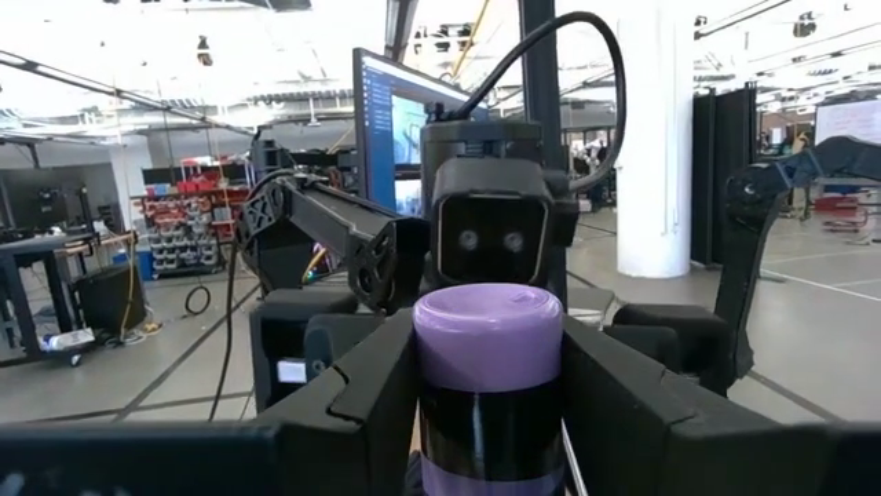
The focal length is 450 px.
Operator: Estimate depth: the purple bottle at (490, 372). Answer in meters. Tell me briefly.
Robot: About 0.088 m.
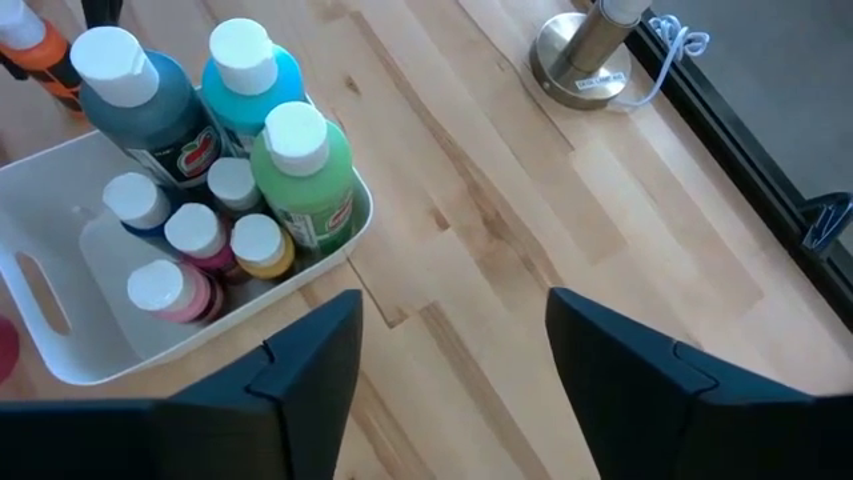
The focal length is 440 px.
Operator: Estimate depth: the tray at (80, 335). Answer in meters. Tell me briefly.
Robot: About 0.258 m.
